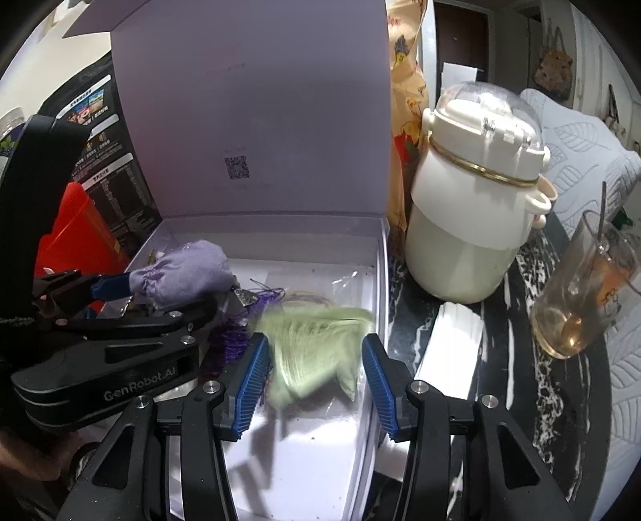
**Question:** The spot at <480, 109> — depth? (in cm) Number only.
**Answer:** 9.1

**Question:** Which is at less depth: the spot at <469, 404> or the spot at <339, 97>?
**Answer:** spot at <469, 404>

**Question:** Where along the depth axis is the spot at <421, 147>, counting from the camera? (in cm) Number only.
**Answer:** 14.0

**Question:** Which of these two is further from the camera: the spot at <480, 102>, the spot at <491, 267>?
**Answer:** spot at <491, 267>

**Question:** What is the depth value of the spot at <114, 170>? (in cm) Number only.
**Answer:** 17.6

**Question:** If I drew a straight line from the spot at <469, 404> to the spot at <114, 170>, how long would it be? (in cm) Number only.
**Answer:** 32.4

